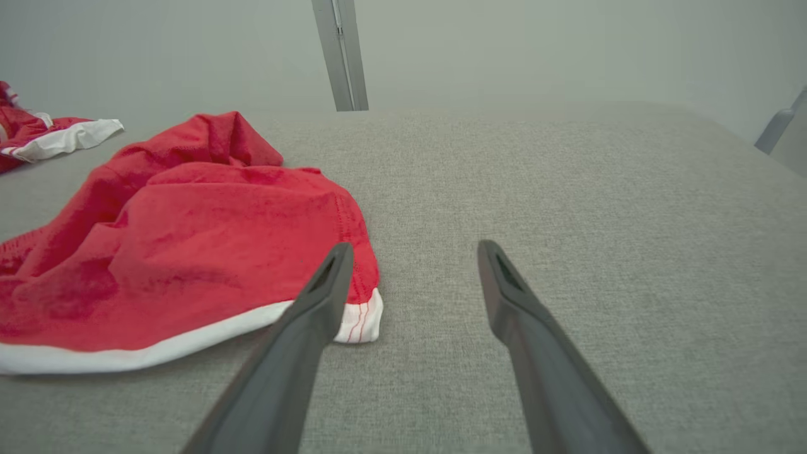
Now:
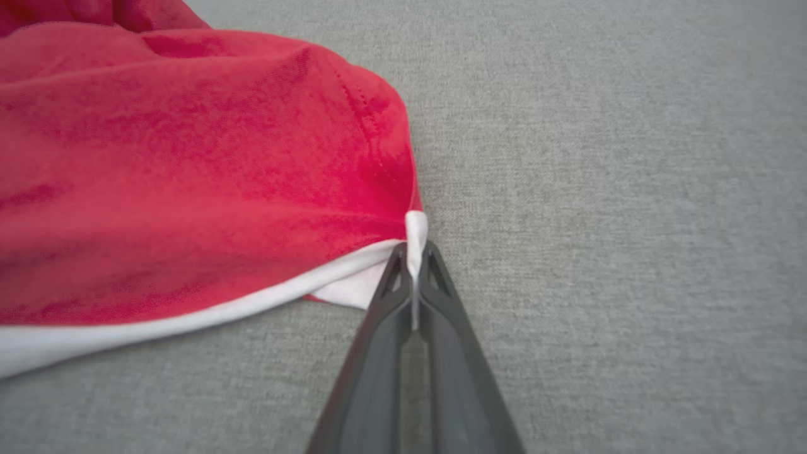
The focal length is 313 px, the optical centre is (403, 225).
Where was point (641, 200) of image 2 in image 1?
[523, 248]
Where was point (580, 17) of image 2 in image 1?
[502, 147]
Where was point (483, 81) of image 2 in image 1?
[443, 187]
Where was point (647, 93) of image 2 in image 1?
[534, 192]
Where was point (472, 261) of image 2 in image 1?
[435, 280]
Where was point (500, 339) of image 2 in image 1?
[448, 315]
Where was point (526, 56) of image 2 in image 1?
[468, 172]
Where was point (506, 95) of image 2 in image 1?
[455, 195]
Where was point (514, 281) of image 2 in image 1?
[456, 288]
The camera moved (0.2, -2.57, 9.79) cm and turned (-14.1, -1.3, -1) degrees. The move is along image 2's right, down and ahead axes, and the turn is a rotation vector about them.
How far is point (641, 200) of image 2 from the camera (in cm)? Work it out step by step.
In image 1: (523, 248)
Lens distortion: small
Corrected for the turn = (523, 248) rotated by (14.1, 1.3, 1) degrees = (533, 172)
Shift in x = 533 − 641 = -108 px
Pixels from centre = 533 − 403 = 130 px
Depth = (focal length × move right − pixels from centre × move ahead) / shift = (313 × 0.2 − 130 × 9.79) / (-108) = (62.6 − 1272.7) / (-108) = -1210.1 / (-108) = 11.2 cm
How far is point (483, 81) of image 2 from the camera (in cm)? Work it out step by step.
In image 1: (443, 187)
Lens distortion: small
Corrected for the turn = (443, 187) rotated by (14.1, 1.3, 1) degrees = (454, 105)
Shift in x = 454 − 483 = -29 px
Pixels from centre = 454 − 403 = 51 px
Depth = (focal length × move right − pixels from centre × move ahead) / shift = (313 × 0.2 − 51 × 9.79) / (-29) = (62.6 − 499.29) / (-29) = -436.69 / (-29) = 15.1 cm
